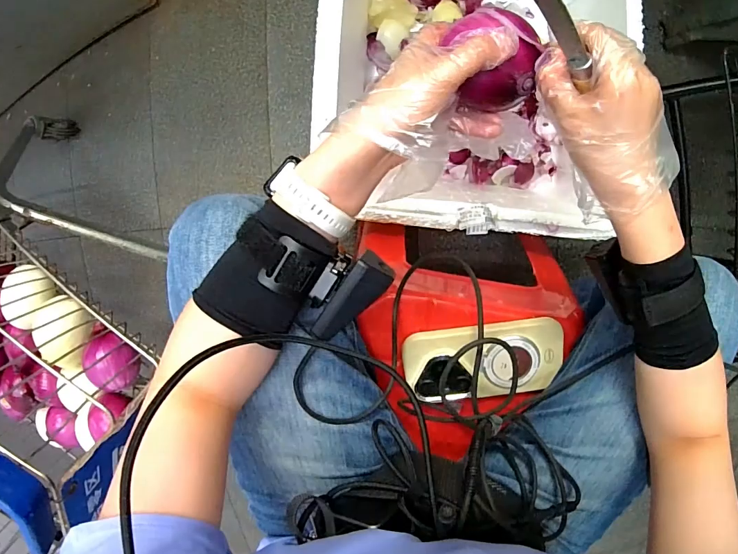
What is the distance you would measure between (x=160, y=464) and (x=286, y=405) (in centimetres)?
14.4

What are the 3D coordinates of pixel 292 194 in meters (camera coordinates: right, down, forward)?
(-0.048, -0.052, 0.260)

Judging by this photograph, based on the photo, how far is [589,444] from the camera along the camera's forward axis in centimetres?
33.7

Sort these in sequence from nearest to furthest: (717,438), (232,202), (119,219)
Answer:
1. (717,438)
2. (232,202)
3. (119,219)

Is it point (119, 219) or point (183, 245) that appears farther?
point (119, 219)

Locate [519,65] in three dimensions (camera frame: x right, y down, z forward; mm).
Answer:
(96, -137, 238)

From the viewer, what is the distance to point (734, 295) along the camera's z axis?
0.916 feet

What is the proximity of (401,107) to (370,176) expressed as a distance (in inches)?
2.01

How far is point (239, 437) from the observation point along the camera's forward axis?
1.191ft

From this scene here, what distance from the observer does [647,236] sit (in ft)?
0.757

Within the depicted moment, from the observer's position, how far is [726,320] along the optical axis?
0.275 m

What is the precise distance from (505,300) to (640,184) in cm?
24.9

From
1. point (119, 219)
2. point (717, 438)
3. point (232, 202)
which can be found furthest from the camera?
point (119, 219)

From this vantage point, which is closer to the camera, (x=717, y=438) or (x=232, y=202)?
(x=717, y=438)

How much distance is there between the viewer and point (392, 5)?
2.282ft

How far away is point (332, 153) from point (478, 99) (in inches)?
4.15

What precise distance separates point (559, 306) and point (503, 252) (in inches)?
19.47

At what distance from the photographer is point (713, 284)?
286 mm

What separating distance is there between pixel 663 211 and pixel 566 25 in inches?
5.18

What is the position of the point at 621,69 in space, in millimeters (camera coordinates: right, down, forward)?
(142, -118, 188)

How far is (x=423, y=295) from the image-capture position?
55.9 centimetres

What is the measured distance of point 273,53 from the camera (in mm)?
802
